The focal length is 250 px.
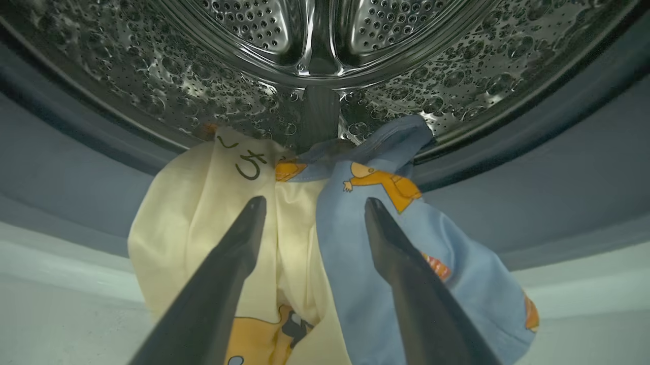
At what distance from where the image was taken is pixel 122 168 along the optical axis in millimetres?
168

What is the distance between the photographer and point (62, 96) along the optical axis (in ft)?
0.481

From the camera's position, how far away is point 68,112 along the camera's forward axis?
149 mm

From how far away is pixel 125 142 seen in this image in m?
0.175

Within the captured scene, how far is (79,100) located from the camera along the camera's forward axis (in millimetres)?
156

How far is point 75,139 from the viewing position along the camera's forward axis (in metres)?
0.150

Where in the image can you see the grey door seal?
(558, 167)

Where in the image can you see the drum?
(325,30)

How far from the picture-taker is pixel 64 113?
147 mm

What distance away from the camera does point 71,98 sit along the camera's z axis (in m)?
0.151
